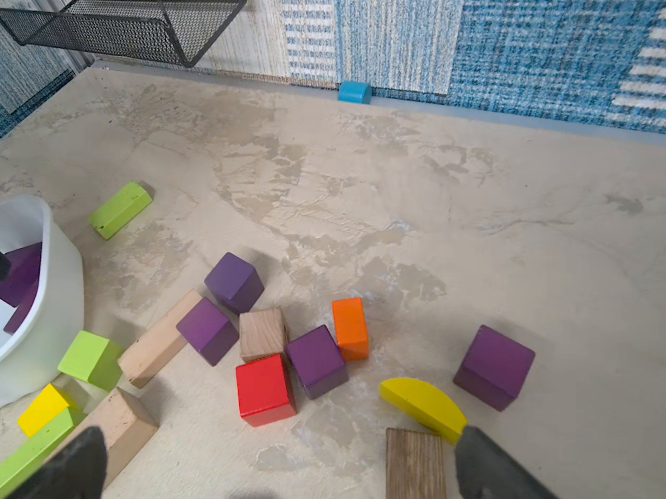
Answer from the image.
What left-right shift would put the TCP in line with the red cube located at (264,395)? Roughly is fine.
left 12 mm

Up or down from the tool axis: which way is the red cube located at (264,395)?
down

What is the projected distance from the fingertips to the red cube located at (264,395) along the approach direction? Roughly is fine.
95 mm

